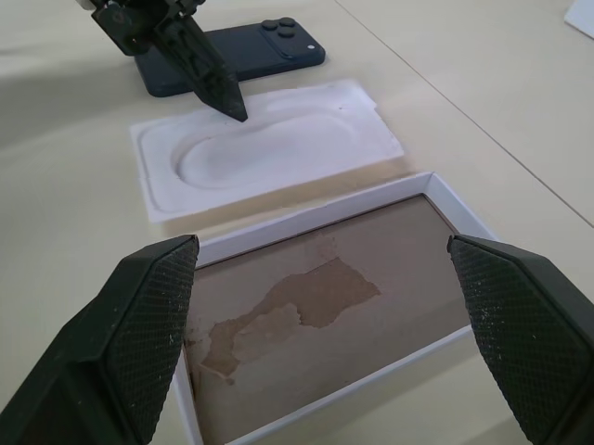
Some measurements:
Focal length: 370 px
The distance from the camera to the spot at pixel (138, 284) is 7 centimeters.
The spot at pixel (265, 345) is farther from the camera than the spot at pixel (486, 333) by 10 centimeters.
Looking at the spot at pixel (552, 396) and the spot at pixel (368, 374), the camera sits closer to the spot at pixel (552, 396).
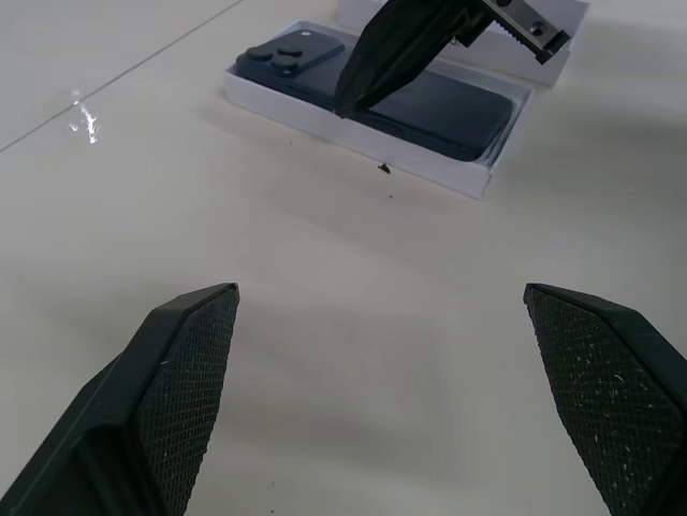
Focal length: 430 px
The distance from the camera to the white box at (428, 172) is 23 centimeters.
The spot at pixel (198, 108) is farther from the camera than the spot at pixel (434, 154) by 4 centimeters.
Looking at the spot at pixel (324, 241) and the spot at pixel (166, 54), the camera sits closer to the spot at pixel (324, 241).
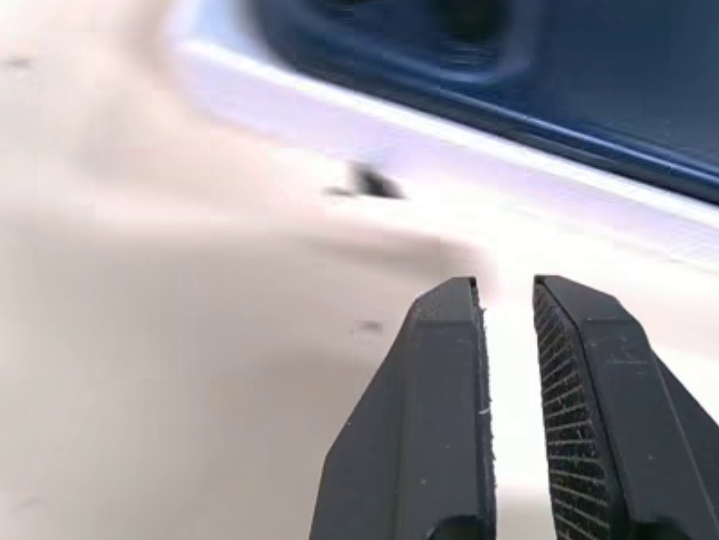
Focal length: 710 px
The distance from the camera to the white box at (586, 202) is 11 centimeters.
Looking at the spot at pixel (112, 153) and the spot at pixel (678, 396), the camera sits closer to the spot at pixel (678, 396).
